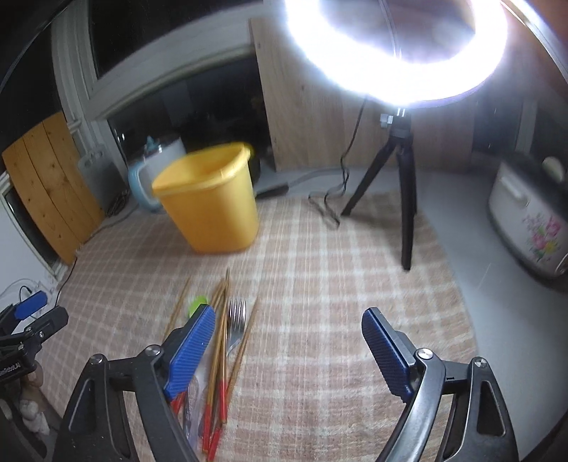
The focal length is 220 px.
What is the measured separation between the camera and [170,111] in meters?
0.51

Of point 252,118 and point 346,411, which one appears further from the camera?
point 252,118

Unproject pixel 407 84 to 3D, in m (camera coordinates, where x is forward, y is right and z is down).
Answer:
(0.156, 0.129, -0.173)

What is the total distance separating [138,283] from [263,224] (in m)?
0.26

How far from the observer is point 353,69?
182mm

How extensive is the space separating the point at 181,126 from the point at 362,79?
58.7 cm

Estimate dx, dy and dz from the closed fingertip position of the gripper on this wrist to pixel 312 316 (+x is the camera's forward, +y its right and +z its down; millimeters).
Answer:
(125, 31, 48)

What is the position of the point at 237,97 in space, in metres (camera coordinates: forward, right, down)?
(0.496, -0.134, -0.416)

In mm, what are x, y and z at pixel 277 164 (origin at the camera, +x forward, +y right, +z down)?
(514, -21, -205)

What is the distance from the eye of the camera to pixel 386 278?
0.27 meters

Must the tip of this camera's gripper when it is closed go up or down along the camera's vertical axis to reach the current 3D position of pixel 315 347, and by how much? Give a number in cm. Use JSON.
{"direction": "down", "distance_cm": 7.6}

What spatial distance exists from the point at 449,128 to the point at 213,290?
639mm

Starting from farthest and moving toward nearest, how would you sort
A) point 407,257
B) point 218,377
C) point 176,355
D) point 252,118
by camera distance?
point 252,118, point 407,257, point 218,377, point 176,355

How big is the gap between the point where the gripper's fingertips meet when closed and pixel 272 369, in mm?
131

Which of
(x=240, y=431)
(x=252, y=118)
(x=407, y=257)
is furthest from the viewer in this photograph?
(x=252, y=118)

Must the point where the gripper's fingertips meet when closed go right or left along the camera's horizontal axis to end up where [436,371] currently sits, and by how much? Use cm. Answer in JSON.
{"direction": "right", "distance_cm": 5.3}

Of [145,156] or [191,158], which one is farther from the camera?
[145,156]

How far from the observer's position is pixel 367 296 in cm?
26.0

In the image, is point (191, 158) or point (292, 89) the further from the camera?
point (292, 89)

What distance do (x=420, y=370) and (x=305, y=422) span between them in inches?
6.77

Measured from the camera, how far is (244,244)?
0.34 m

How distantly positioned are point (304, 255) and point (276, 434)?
243mm

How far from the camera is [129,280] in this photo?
342mm

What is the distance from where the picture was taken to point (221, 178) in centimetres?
24.4

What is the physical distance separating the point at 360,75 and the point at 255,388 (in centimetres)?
37.1

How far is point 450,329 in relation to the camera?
0.652ft

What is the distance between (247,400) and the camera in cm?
19.1
